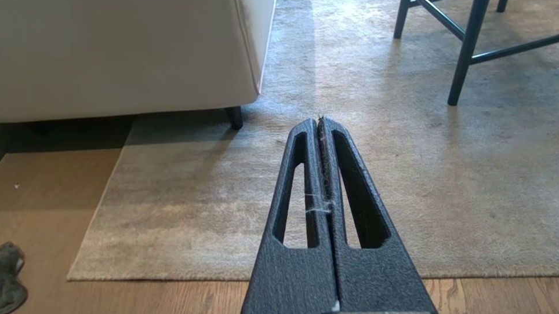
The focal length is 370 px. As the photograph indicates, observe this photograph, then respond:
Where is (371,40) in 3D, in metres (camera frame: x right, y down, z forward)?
(0.322, -0.406, 1.286)

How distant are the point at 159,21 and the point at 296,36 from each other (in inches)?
27.17

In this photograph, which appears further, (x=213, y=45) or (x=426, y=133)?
(x=426, y=133)

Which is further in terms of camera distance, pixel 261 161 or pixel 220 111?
pixel 220 111

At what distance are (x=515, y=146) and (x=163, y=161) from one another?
92.8 cm

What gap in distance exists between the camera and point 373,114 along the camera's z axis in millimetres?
1054

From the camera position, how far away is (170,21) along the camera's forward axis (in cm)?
76.6

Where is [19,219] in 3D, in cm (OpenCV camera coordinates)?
(-68.6, 16.4, 99.9)

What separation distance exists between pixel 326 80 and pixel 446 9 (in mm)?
572

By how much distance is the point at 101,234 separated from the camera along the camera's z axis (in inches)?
36.31

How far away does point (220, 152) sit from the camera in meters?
1.042

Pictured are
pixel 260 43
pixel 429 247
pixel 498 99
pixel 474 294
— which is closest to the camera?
pixel 474 294

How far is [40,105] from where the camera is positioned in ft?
3.200

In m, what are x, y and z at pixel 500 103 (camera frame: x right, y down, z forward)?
(0.617, -0.148, 1.019)

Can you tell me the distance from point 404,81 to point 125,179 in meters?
0.860

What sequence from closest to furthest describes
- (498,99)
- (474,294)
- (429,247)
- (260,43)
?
(474,294), (429,247), (260,43), (498,99)

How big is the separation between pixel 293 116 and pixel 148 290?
584 mm

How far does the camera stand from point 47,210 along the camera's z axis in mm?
1004

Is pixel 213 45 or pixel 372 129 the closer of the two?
pixel 213 45

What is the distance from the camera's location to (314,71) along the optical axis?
47.94 inches

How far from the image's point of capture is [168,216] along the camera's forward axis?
3.038 ft

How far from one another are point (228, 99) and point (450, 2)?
3.240 feet

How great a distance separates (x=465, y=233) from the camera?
79.3 cm
